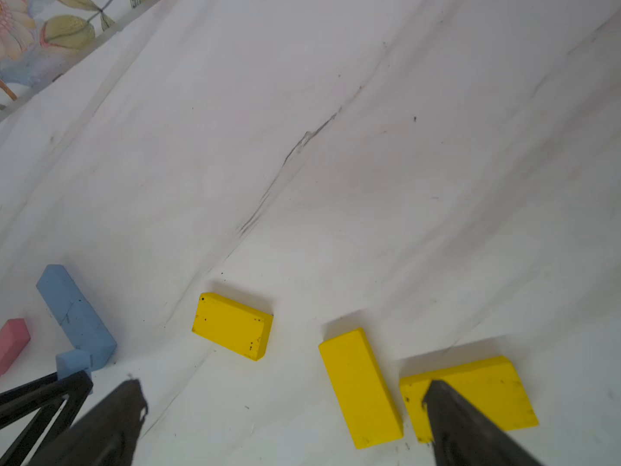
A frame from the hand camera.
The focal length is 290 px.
Operator: How wide must the gripper open to fit around the big yellow block at (234,325)? (in centimetres) Leave out the unit.
Robot: 3.3
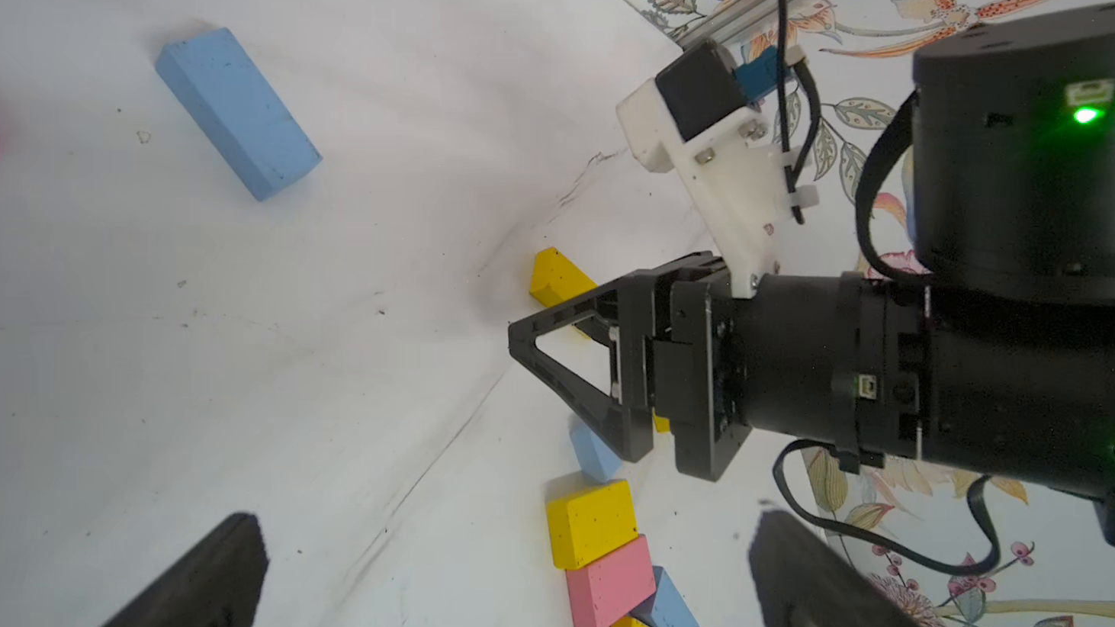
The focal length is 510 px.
Operator: How wide must the gripper open to fit around the long pink block at (612,583)? (in centimetres) Leave out the unit.
Robot: 3.2
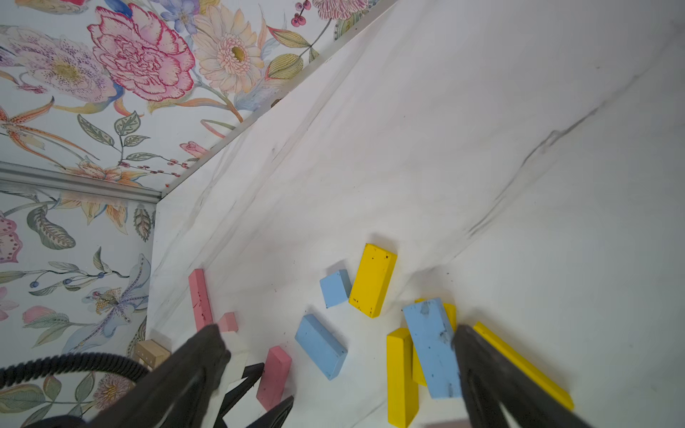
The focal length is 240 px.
Operator: How wide must the gripper open to fit around the yellow brick at (369,289)? (in centimetres) Leave out the unit.
Robot: 3.2
